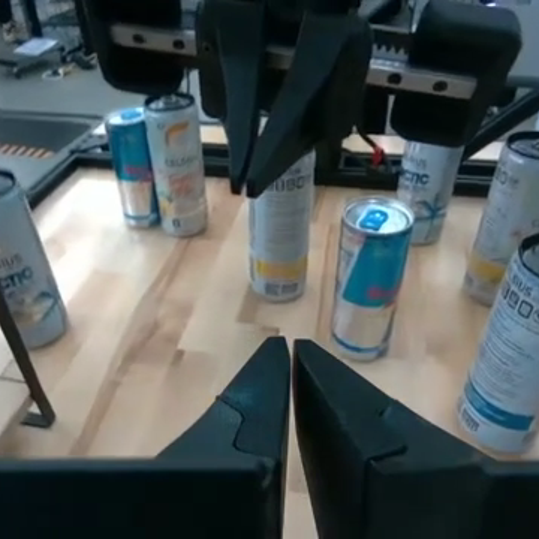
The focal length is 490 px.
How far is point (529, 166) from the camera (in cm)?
38.4
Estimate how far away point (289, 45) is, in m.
0.216
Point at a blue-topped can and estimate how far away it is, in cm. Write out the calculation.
Position in the image: (379, 216)
Edges: (337, 271), (400, 284)
Span in the image = √((400 − 337)² + (284 − 271)²) = 64 px
Real span ≈ 4.9 cm
Distance = focal length × real span ÷ span in the image = 490 × 4.9 ÷ 64 = 37.5 cm
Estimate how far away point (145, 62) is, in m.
0.248
